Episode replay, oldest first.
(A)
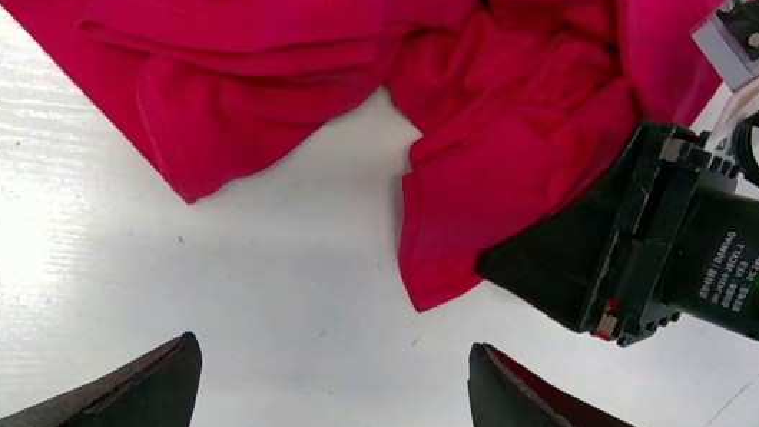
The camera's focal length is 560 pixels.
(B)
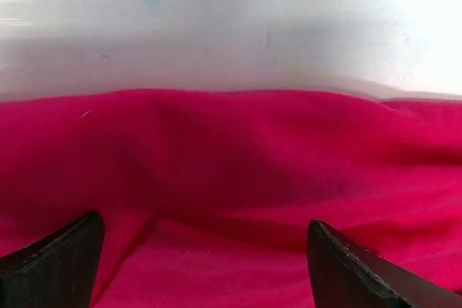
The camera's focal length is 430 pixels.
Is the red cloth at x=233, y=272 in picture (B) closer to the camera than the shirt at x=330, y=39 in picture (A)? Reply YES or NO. YES
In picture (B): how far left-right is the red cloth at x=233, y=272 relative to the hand 1.1 centimeters to the right
